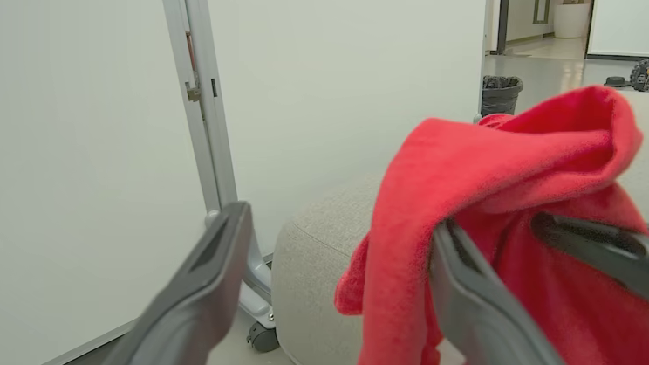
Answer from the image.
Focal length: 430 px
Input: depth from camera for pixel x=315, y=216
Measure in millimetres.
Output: 602 mm
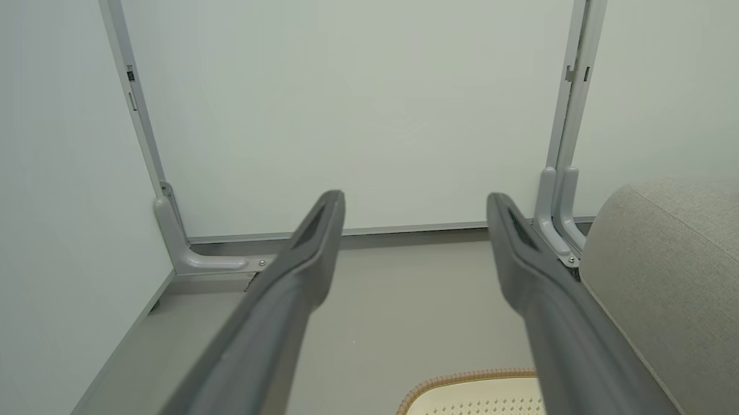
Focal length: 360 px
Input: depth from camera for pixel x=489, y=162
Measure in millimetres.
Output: 883 mm
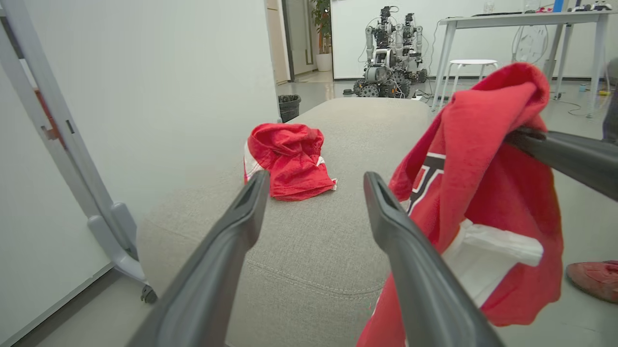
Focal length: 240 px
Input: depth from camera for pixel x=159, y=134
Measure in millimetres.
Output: 782 mm
